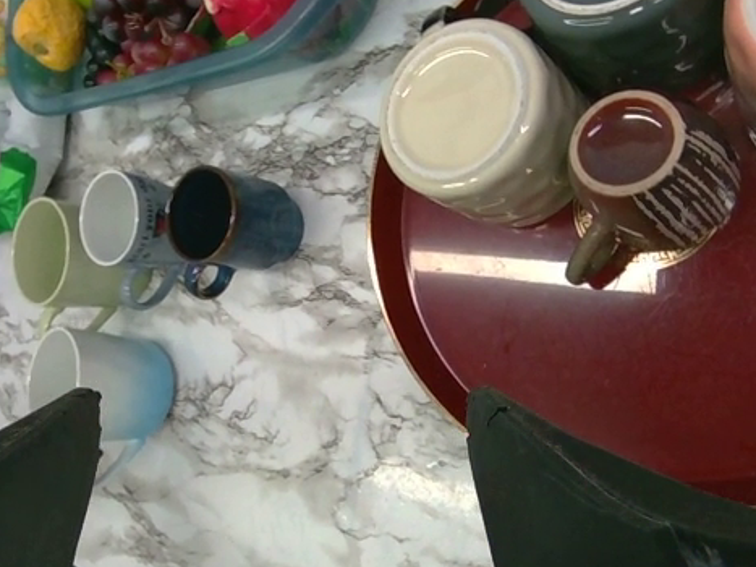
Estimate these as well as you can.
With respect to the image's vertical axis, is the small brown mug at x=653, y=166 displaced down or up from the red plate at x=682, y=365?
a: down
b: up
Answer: b
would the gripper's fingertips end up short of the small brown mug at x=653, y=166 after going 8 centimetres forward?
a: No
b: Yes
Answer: b
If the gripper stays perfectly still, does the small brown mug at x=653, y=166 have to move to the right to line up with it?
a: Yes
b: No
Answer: b
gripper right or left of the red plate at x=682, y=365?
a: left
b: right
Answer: a
